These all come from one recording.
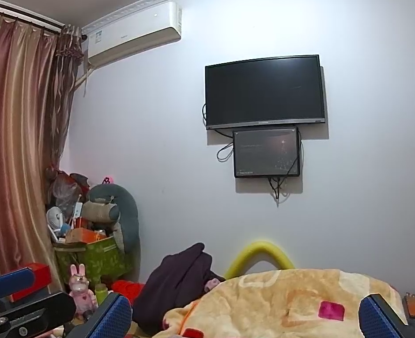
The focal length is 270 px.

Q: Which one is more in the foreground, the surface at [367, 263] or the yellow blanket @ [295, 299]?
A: yellow blanket @ [295, 299]
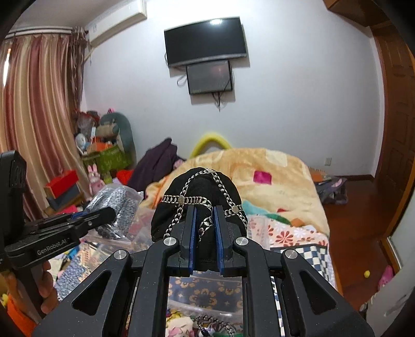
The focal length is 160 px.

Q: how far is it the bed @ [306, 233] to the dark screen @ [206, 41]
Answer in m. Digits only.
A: 1.5
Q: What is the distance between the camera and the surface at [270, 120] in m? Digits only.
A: 1.3
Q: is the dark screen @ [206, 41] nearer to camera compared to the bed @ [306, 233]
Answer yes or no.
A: no
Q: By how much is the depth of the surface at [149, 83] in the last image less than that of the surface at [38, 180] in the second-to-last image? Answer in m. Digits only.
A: 0.4
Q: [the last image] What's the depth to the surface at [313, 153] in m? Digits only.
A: 1.4
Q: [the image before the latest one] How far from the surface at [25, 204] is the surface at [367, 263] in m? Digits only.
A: 2.3
